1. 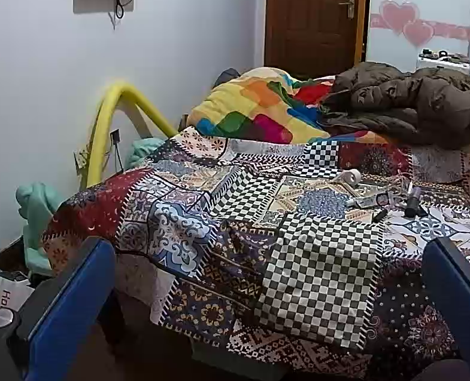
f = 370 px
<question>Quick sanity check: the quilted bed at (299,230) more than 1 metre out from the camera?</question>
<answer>no</answer>
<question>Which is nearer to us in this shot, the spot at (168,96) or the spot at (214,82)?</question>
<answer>the spot at (168,96)</answer>
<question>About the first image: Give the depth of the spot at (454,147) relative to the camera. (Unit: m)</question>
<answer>about 0.88 metres</answer>
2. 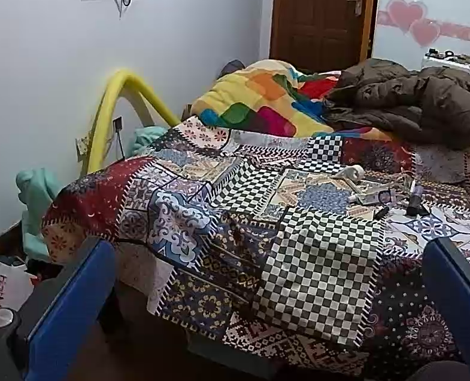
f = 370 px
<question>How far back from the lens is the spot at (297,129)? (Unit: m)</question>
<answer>about 1.12 metres</answer>
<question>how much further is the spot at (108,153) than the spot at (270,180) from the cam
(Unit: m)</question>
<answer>about 0.82 metres</answer>
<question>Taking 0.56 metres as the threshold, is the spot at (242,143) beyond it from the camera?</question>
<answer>yes</answer>
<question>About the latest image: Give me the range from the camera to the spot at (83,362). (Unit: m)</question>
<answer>about 0.87 metres</answer>
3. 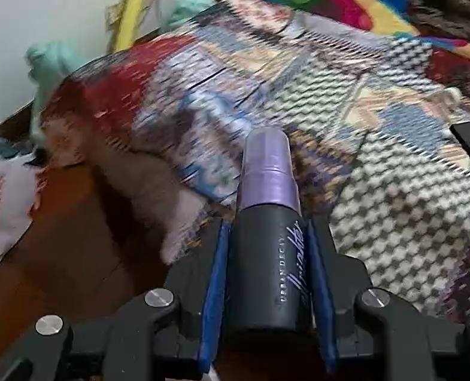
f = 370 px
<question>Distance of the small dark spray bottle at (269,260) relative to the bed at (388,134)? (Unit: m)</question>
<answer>about 0.48 metres</answer>
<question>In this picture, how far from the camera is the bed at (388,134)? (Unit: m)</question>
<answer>about 0.51 metres</answer>
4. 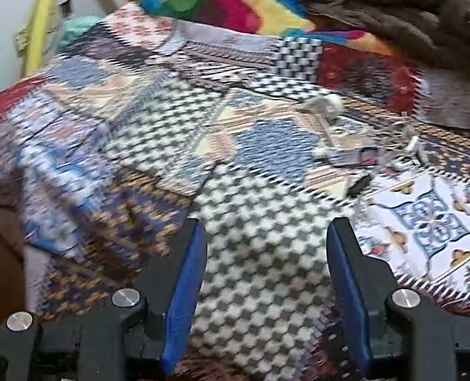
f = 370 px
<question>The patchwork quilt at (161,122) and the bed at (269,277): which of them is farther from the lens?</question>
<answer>the patchwork quilt</answer>
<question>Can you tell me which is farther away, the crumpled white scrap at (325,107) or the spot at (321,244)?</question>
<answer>the crumpled white scrap at (325,107)</answer>
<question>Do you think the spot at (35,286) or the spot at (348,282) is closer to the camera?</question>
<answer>the spot at (348,282)</answer>
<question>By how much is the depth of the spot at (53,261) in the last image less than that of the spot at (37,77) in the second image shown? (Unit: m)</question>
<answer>0.75 metres</answer>
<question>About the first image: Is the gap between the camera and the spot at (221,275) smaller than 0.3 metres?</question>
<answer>no</answer>
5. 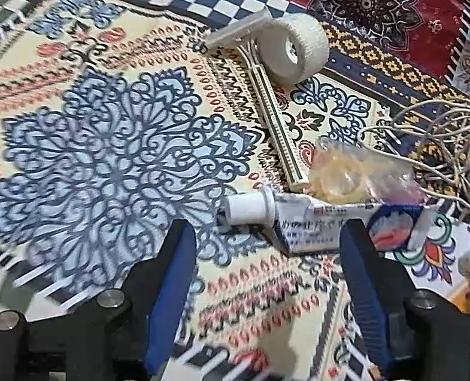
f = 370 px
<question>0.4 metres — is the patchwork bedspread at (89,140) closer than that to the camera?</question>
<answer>yes</answer>
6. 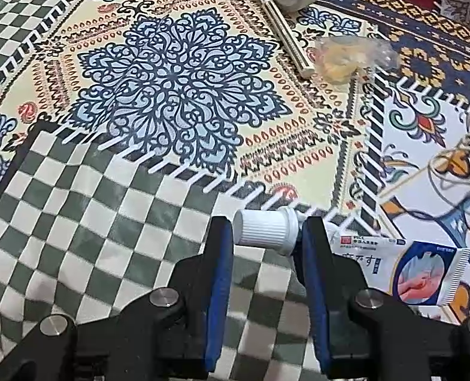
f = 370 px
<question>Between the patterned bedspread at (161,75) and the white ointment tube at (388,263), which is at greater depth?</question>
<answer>the patterned bedspread</answer>
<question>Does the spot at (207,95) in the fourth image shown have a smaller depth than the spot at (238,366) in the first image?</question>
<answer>yes</answer>
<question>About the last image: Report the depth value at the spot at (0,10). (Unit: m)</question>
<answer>about 0.24 metres</answer>
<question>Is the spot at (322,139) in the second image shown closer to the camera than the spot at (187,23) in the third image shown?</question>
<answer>no</answer>
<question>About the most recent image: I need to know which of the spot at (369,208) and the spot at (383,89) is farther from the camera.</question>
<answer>the spot at (383,89)</answer>
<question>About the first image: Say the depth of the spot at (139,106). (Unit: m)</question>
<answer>about 1.75 metres</answer>
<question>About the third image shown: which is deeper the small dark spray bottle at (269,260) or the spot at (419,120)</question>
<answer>the spot at (419,120)</answer>
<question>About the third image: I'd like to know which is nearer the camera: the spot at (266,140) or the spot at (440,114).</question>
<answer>the spot at (266,140)</answer>
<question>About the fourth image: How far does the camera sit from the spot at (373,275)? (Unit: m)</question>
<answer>about 0.09 metres</answer>
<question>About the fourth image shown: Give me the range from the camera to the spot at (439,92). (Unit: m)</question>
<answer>about 0.60 metres</answer>
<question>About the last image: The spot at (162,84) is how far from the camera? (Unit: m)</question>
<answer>about 0.21 metres</answer>
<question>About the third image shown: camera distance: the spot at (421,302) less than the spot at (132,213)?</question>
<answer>yes</answer>
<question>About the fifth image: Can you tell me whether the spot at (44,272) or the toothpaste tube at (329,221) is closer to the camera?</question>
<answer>the spot at (44,272)</answer>
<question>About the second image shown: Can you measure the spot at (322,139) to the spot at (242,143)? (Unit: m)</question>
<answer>about 0.25 metres</answer>
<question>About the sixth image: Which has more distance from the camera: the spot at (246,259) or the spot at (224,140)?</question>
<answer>the spot at (224,140)</answer>
